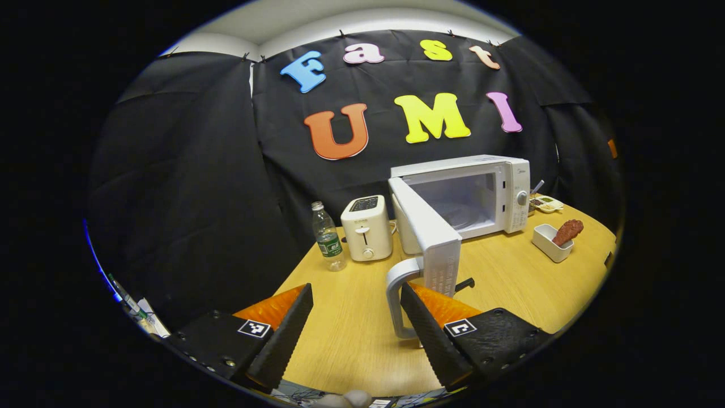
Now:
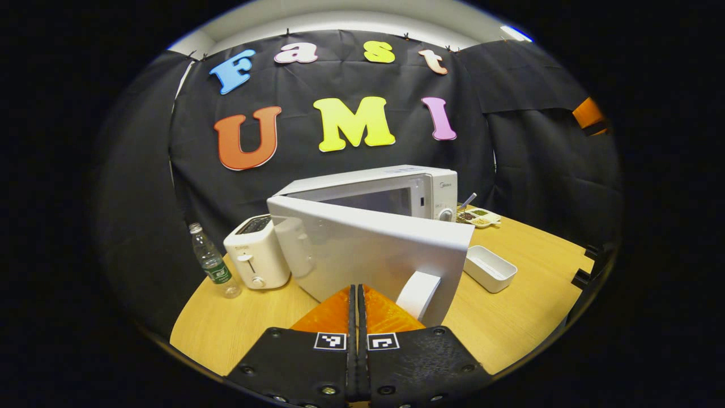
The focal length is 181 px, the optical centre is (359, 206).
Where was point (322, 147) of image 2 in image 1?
[408, 139]
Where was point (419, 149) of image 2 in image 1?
[491, 140]
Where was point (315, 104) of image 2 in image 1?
[395, 101]
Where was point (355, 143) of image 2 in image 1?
[437, 135]
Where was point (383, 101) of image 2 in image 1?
[454, 96]
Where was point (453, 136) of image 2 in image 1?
[519, 128]
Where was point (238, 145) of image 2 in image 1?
[331, 138]
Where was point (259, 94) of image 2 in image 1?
[340, 93]
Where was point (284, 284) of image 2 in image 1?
[388, 256]
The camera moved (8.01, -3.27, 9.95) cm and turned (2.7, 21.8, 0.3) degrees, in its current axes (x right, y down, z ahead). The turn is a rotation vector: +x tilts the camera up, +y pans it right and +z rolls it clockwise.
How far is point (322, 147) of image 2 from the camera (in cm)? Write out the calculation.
Match in image 1: (408, 139)
Lens distortion: too large to triangulate
Depth by eye ≈ 68.9 cm
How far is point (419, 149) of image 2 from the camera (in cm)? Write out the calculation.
Match in image 1: (491, 140)
Lens distortion: too large to triangulate
Depth by eye ≈ 79.4 cm
